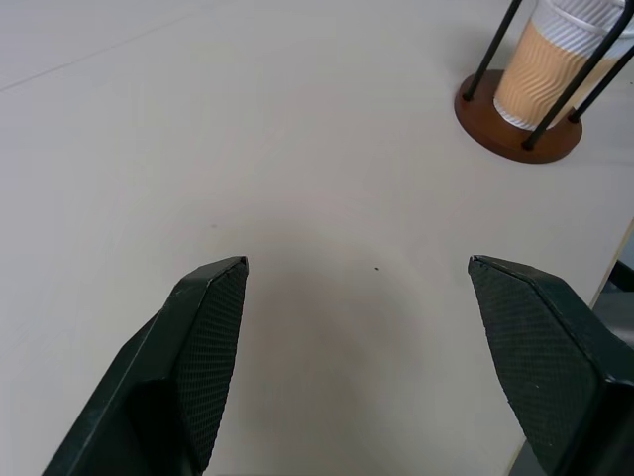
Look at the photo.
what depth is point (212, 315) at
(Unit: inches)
3.0
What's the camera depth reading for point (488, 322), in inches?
3.7
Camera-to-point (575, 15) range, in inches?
9.2
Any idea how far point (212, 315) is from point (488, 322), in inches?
2.6
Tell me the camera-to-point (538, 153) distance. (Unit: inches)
11.6
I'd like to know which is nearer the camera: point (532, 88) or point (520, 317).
point (520, 317)
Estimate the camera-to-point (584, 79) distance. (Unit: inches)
9.9
